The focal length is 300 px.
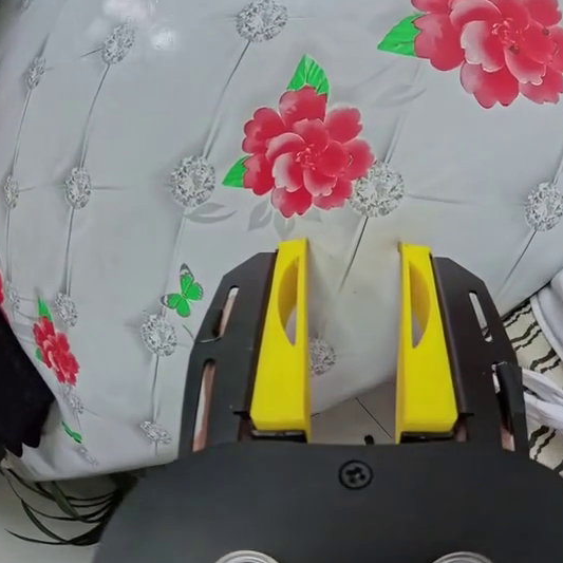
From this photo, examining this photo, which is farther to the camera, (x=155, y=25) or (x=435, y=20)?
(x=155, y=25)

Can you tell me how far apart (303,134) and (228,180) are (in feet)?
0.208

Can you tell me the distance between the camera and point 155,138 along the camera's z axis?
0.216 m

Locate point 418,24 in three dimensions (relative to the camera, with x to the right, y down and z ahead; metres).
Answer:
(0.086, -0.184, 0.145)

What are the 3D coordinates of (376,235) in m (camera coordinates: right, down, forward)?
(0.065, -0.032, 0.196)

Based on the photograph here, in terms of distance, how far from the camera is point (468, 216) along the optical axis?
0.176 metres

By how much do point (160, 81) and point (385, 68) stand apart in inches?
6.93

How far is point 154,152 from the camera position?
0.721 feet

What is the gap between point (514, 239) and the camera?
17.1cm

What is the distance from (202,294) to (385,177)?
0.166 meters

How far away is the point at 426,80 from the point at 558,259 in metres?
0.178

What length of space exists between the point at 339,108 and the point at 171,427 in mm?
340

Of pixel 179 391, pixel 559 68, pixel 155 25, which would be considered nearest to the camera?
pixel 559 68

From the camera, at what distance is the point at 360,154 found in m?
0.184

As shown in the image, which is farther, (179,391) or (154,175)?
(179,391)

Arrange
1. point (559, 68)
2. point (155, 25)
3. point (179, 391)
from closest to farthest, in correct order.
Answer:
point (559, 68), point (155, 25), point (179, 391)

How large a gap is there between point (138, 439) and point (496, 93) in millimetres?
499

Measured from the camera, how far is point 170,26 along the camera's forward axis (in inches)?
7.30

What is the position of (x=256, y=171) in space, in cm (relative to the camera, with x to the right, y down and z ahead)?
(-2.1, -7.7, 20.6)

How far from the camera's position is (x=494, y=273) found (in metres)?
0.183

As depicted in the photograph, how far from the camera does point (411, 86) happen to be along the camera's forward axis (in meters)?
0.162

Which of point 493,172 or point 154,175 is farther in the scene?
point 154,175

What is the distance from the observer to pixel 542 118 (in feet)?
0.456
